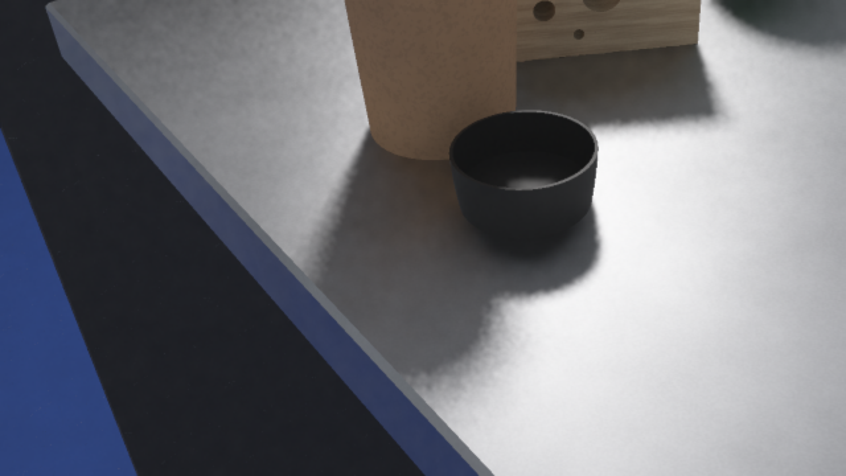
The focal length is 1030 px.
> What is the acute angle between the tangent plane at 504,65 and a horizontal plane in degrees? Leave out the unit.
87
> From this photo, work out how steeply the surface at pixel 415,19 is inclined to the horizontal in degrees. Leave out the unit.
87
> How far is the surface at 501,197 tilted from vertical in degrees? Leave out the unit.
3
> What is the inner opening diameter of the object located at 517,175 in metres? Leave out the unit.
0.043
